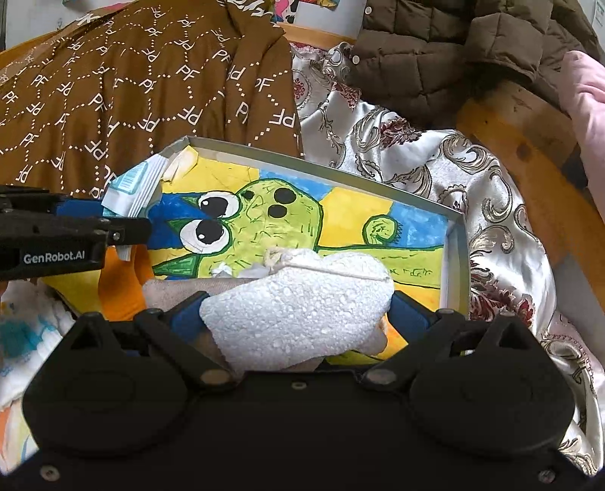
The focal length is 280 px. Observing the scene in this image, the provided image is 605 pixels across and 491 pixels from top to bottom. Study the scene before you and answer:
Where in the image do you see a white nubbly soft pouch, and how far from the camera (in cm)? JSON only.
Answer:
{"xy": [299, 306], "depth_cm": 11.6}

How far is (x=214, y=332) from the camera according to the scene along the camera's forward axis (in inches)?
4.44

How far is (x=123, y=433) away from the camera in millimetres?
35

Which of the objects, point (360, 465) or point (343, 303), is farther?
point (343, 303)

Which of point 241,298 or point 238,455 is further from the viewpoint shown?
point 241,298

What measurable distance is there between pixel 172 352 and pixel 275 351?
0.055 meters

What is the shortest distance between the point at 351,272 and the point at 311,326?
0.097ft

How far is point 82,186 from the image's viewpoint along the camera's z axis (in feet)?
0.930

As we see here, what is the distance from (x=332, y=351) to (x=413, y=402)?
0.231ft

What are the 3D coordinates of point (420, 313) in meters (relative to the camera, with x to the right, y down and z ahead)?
(0.046, 0.027, 0.105)

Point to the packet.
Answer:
(132, 189)

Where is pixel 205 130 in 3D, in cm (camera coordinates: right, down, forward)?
(-14.9, -17.2, 36.7)

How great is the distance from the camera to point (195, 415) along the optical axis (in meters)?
0.045

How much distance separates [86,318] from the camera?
7.2 centimetres

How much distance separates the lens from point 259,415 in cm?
4.7

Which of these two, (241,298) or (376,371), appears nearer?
(376,371)

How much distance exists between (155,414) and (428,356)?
2.68 inches

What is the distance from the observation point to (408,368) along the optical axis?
63 millimetres

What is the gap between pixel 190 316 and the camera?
0.109 metres
